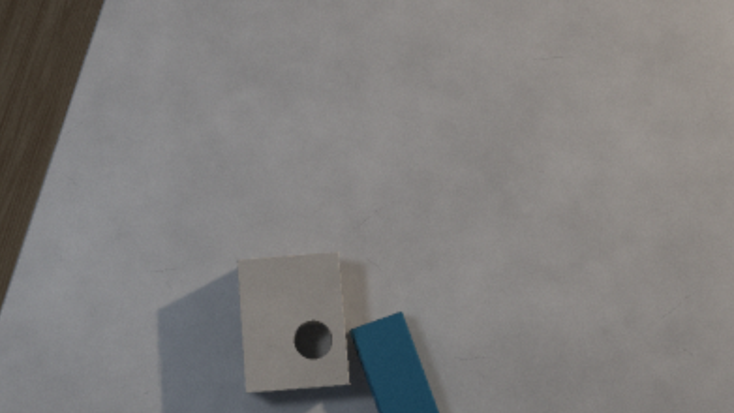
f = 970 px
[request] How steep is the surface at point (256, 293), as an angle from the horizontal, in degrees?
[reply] 0°
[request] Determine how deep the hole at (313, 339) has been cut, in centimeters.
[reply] 3.4 centimetres
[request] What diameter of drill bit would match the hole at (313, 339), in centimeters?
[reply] 2.7 centimetres
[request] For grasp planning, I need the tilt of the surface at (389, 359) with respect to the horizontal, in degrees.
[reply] 0°
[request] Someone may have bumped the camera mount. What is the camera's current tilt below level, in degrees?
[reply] 79°
